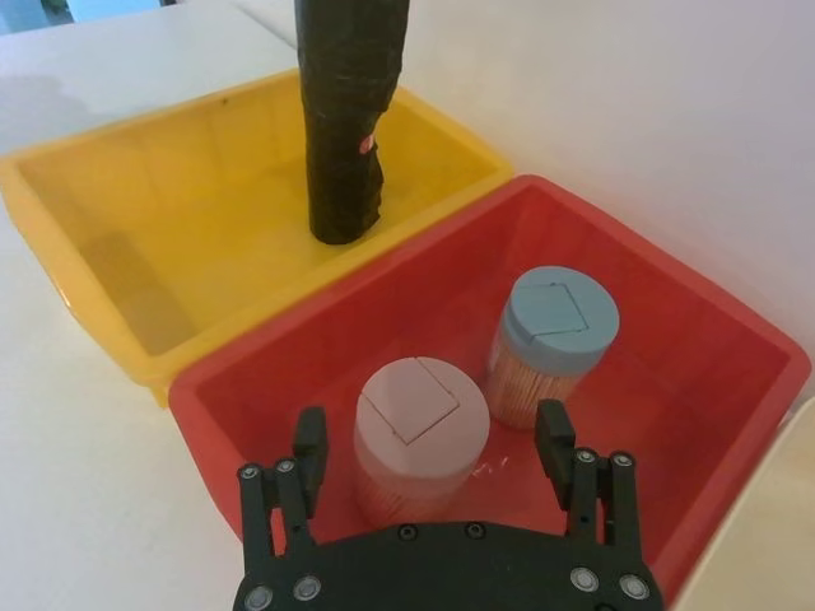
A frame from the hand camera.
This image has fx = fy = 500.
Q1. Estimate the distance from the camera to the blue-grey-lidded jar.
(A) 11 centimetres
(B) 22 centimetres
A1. B

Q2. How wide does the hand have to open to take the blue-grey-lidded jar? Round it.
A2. 4 centimetres

